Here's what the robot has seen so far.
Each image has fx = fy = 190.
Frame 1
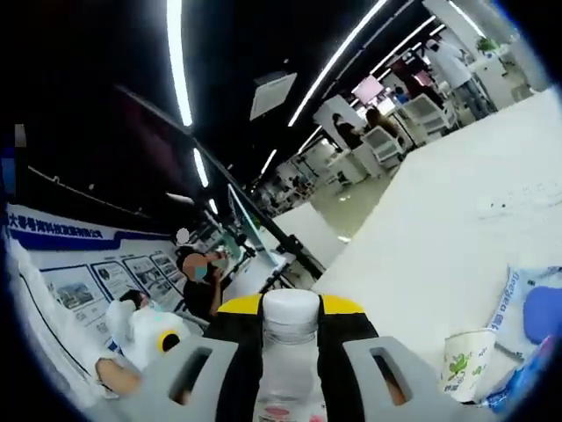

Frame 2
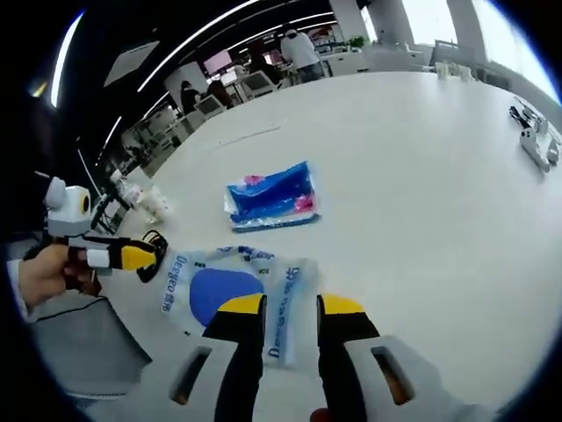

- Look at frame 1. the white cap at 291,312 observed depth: 90 millimeters
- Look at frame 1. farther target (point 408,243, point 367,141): Point 367,141
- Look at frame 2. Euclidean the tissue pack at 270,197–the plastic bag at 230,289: 134 millimeters
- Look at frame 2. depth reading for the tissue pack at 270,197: 258 millimeters
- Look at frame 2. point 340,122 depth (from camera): 368 millimeters
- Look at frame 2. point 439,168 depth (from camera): 198 millimeters
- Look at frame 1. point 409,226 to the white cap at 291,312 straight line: 474 millimeters
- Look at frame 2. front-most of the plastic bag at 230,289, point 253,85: The plastic bag at 230,289
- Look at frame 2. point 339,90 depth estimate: 543 millimeters
